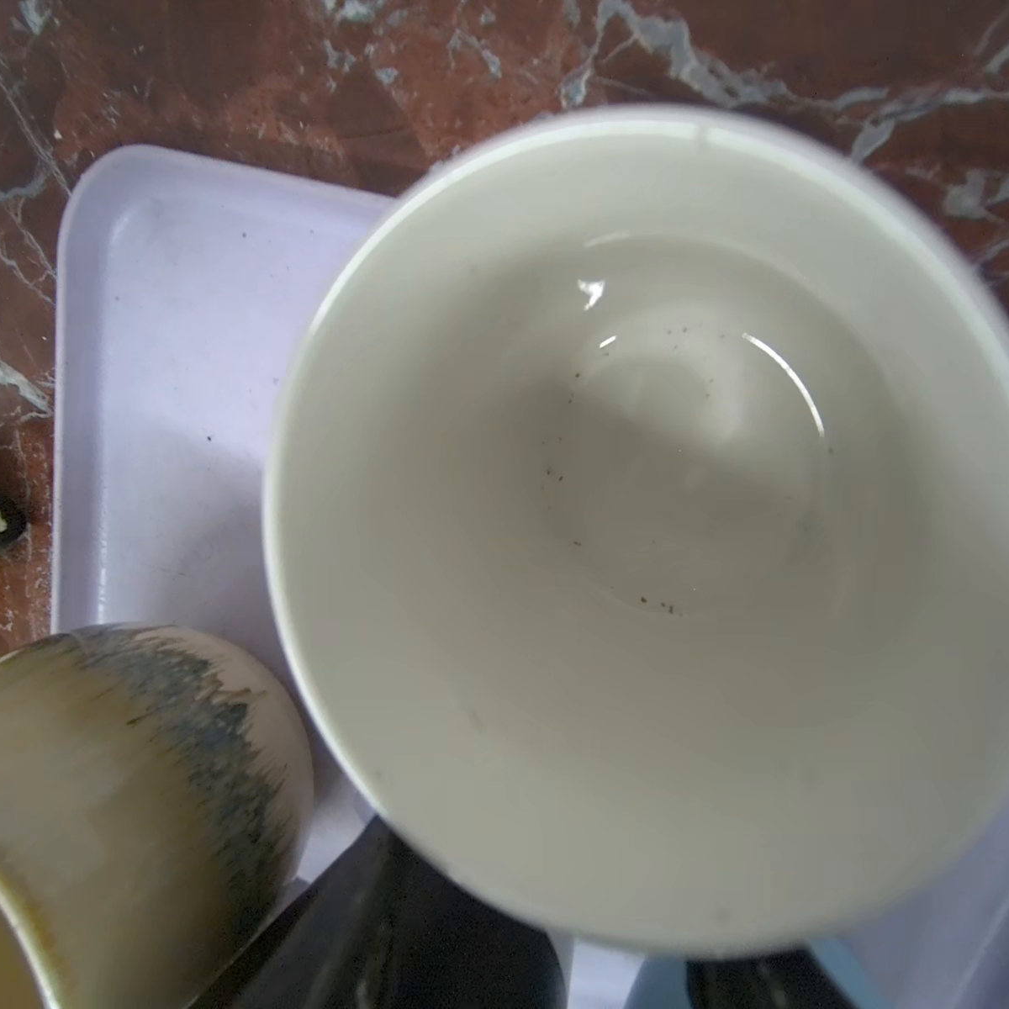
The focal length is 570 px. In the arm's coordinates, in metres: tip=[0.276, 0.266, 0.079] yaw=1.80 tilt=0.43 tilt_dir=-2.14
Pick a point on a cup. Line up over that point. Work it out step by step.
Cup: at (47, 846)
Spot straight below the gripper: (601, 661)
Error right in the picture ≈ -0.095 m
Error up in the picture ≈ -0.015 m
Picture right, in the arm's axes = (cos(yaw), sin(yaw)) = (cos(1.80), sin(1.80)) = (-0.227, 0.974)
Picture up, in the arm's axes = (-sin(yaw), cos(yaw)) = (-0.974, -0.227)
Move = error right × picture right + error up × picture up = -0.095 × (-0.227, 0.974) + (-0.015) × (-0.974, -0.227) = (0.036, -0.089) m
Goal = tip + move = (0.276, 0.266) + (0.036, -0.089) = (0.312, 0.177) m
Length of the move = √(0.036² + (-0.089)²) = 0.096 m
Lined up already (within 0.02 m)? 0.096 ≥ 0.02, so no
